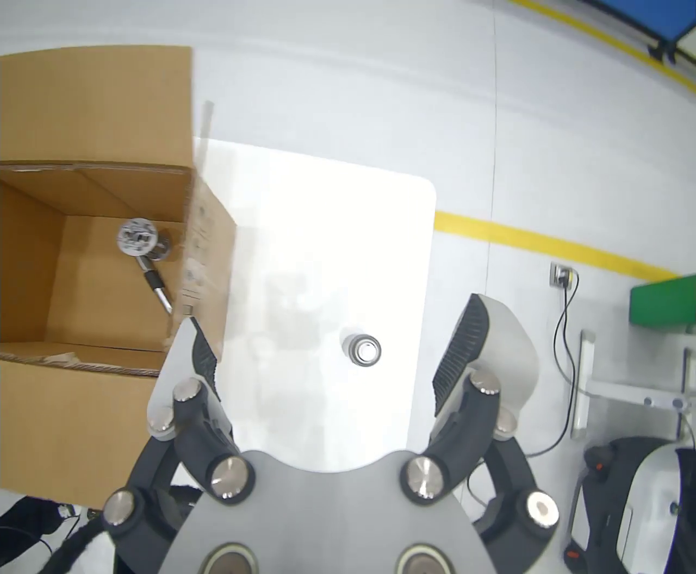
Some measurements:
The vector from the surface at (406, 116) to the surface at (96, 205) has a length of 132.2 cm.
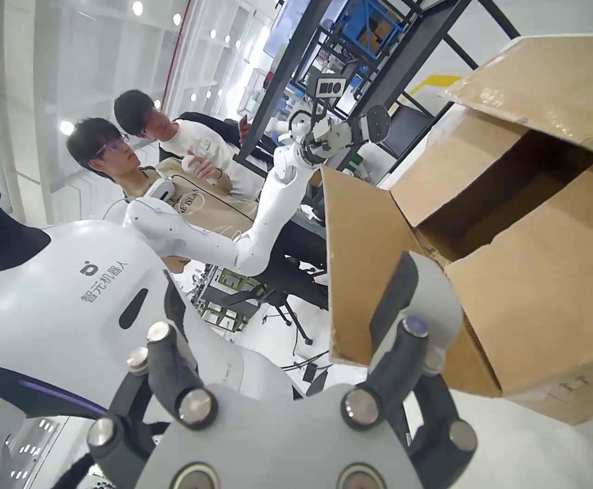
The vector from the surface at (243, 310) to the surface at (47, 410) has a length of 294.4 cm.
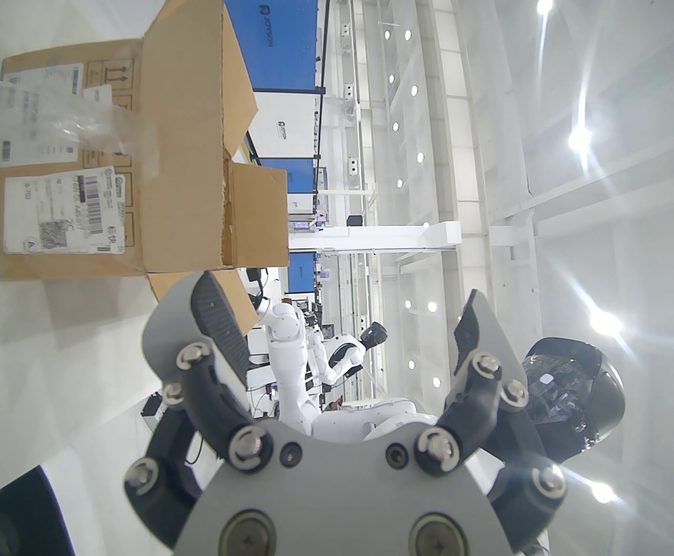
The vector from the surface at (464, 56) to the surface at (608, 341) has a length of 591.7 cm.
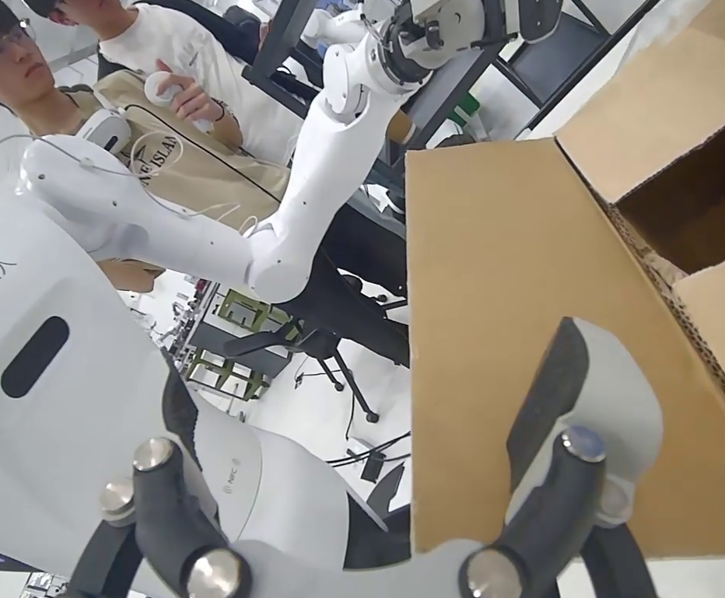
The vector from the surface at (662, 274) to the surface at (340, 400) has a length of 197.7 cm.
